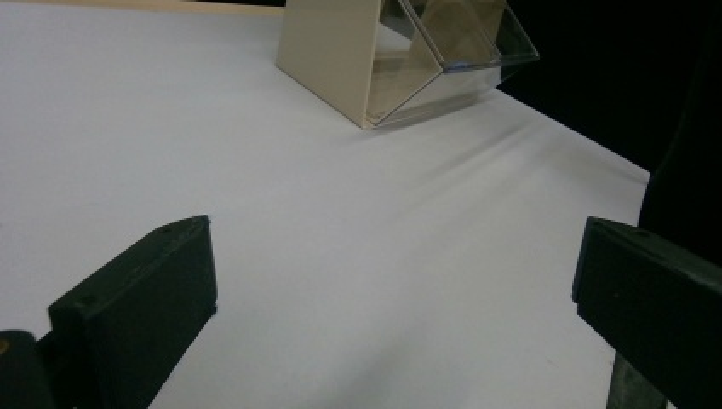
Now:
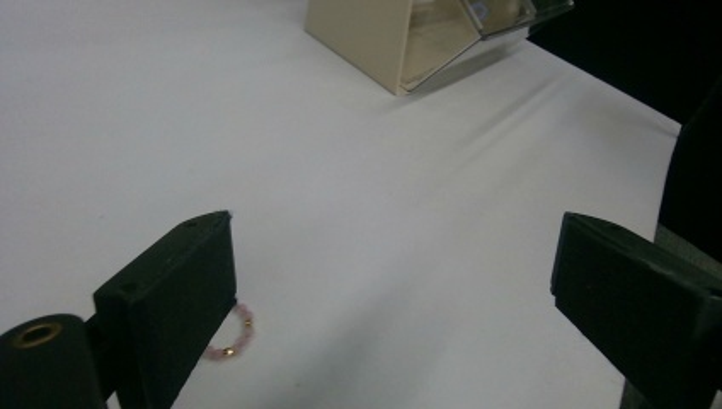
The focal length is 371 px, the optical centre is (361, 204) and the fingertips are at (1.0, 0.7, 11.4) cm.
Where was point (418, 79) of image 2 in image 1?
[385, 113]
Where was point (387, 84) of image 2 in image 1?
[353, 117]
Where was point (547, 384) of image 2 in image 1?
out of view
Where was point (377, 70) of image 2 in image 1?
[343, 103]
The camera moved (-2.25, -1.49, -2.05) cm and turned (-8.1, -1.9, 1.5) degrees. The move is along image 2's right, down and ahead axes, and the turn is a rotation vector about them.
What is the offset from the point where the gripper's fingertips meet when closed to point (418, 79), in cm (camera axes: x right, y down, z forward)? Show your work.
Match in image 1: (385, 113)
Lens distortion: small
Corrected for the turn = (385, 113) rotated by (8.1, 1.9, -1.5) degrees = (396, 54)
Disparity in y = 54 - 79 = -25 px
Pixels from centre = 54 - 204 = -150 px
Depth = (focal length · move down - pixels from centre · move ahead) / disparity = (371 · (-1.49) - (-150) · (-2.05)) / (-25) = (-552.79 - 307.5) / (-25) = -860.29 / (-25) = 34.4 cm
Right of the camera = (x - centre x) · depth / focal length = (418 - 361) · 34.4 / 371 = 5.3 cm
Down from the camera = (y - centre y) · depth / focal length = (79 - 204) · 34.4 / 371 = -11.6 cm
From the fingertips = (right, down, depth) - fingertips = (5.3, -11.6, 34.4) - (1.0, 0.7, 11.4) = (4.3, -12.3, 23.0) cm
Between the fingers? no
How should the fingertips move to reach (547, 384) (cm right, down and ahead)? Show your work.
Match in image 1: out of view, so can't triangulate
Depth ≈ 19.4 cm
Right of the camera = (x - centre x) · depth / focal length = (547 - 361) · 19.4 / 371 = 9.7 cm
Down from the camera = (y - centre y) · depth / focal length = (384 - 204) · 19.4 / 371 = 9.4 cm
From the fingertips = (right, down, depth) - fingertips = (9.7, 9.4, 19.4) - (1.0, 0.7, 11.4) = (8.7, 8.7, 8.0) cm
Between the fingers? no
